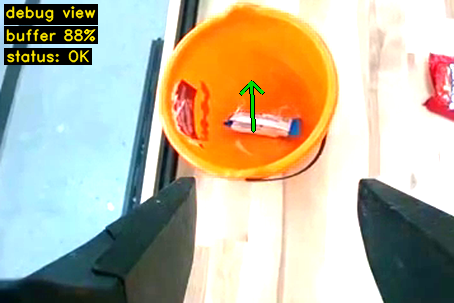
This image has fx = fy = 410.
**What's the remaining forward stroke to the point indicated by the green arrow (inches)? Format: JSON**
{"answer_in": 15.0}

